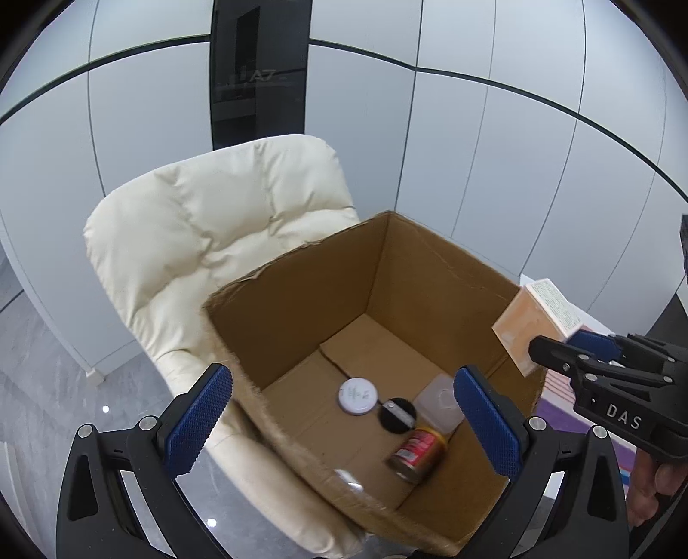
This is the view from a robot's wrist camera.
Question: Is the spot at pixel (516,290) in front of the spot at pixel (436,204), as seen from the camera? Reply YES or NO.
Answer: YES.

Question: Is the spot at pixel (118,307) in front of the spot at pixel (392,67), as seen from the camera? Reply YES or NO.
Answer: YES.

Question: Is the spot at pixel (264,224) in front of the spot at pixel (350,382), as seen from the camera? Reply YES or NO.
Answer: NO.

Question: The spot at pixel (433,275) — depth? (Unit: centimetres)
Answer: 37.0

